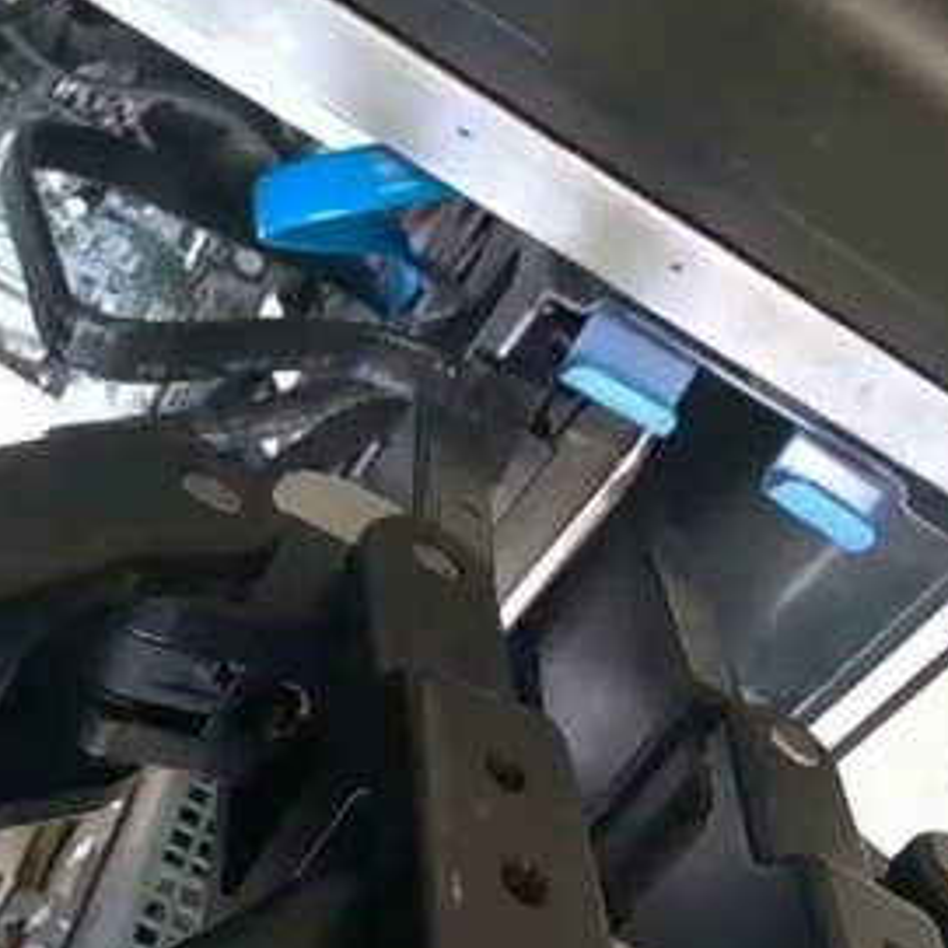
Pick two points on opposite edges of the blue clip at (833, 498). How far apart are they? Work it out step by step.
True size: about 1.6 cm
Edge pixels: (778, 461), (876, 527)
Size in the image = sqrt((876 - 778)^2 + (527 - 461)^2) = 118 px
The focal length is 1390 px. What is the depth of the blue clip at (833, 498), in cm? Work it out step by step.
Distance = focal length * true size / size in the image = 1390 * 1.6 / 118 = 18.8 cm
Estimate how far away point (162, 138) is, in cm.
31.4
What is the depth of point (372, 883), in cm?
8.6
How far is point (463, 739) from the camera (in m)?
0.094
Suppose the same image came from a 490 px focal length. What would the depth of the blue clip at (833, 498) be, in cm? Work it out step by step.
Distance = focal length * true size / size in the image = 490 * 1.6 / 118 = 6.6 cm
